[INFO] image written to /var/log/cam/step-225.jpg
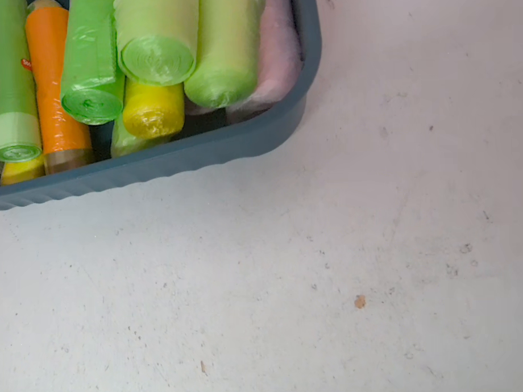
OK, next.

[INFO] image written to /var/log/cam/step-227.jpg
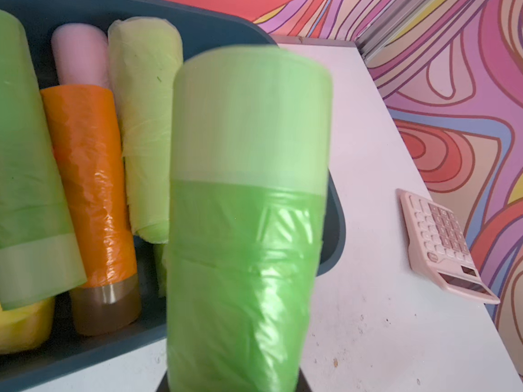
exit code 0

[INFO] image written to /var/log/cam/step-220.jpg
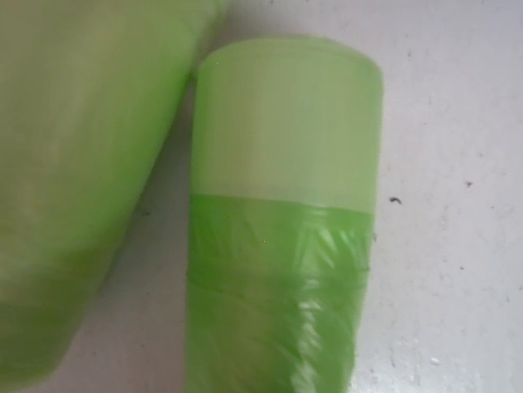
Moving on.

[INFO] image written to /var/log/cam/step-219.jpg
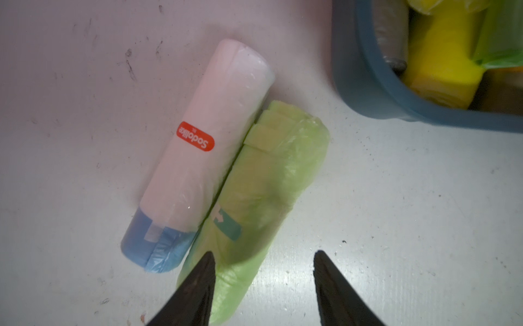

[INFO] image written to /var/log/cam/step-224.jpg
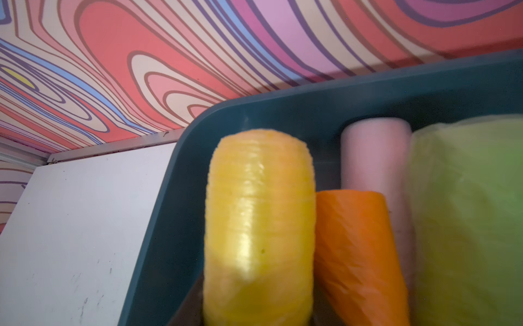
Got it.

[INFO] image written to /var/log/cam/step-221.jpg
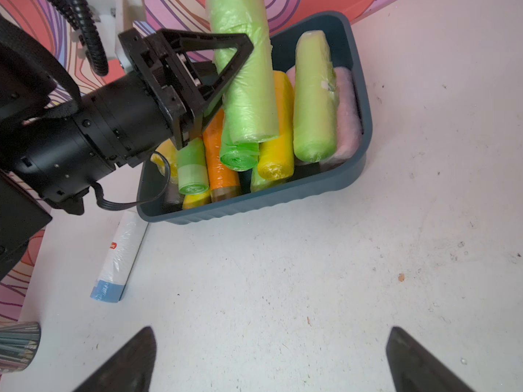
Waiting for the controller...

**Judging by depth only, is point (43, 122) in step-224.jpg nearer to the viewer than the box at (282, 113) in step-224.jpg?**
no

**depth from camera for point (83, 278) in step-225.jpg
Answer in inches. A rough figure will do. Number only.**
12

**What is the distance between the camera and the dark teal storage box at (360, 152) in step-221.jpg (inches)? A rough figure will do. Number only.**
10

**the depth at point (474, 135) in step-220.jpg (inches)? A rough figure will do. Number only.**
5

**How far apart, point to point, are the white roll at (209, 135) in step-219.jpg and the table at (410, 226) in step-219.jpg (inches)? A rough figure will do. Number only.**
7

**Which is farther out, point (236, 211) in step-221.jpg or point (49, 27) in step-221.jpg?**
point (49, 27) in step-221.jpg

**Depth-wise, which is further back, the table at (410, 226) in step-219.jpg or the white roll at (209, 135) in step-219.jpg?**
table

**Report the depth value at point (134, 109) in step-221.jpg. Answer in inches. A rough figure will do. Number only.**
8

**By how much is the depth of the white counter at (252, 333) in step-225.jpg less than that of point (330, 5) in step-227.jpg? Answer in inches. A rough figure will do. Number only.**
9

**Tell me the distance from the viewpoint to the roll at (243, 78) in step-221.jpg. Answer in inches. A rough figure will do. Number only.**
9

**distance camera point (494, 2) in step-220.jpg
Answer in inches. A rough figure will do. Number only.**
5

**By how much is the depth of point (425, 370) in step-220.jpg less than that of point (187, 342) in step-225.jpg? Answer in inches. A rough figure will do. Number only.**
7

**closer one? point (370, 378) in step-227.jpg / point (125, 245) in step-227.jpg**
point (125, 245) in step-227.jpg

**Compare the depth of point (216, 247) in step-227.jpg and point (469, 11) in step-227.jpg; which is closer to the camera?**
point (216, 247) in step-227.jpg

